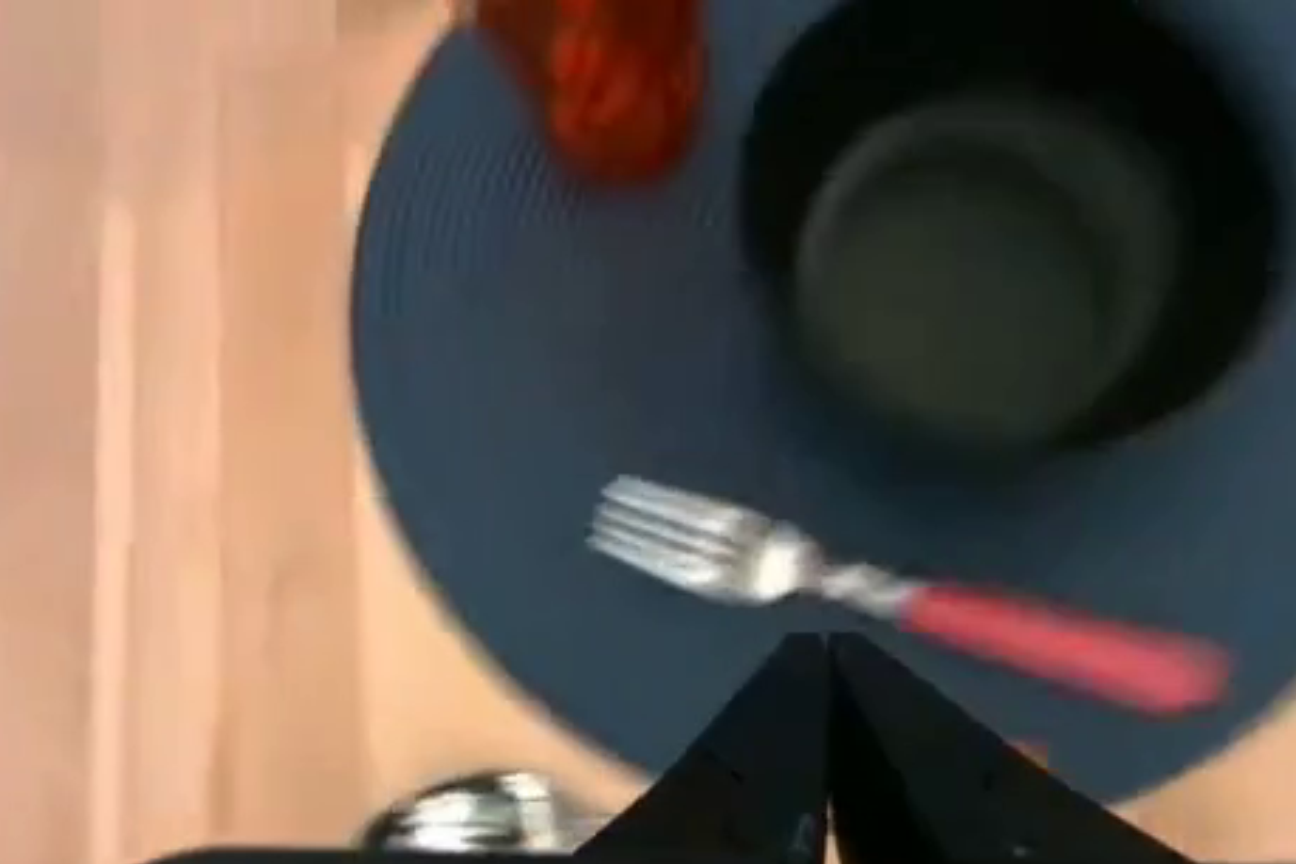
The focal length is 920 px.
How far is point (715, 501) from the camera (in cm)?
30.4
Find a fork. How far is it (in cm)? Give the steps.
Location: (888, 591)
Edges: (593, 513), (1219, 697)
Size in the image = sqrt((1219 - 593)**2 + (697 - 513)**2) = 652 px
Actual size ~ 20.7 cm
Depth = focal length * actual size / size in the image = 920 * 20.7 / 652 = 29.2 cm
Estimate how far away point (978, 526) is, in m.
0.30
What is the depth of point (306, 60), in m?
0.34
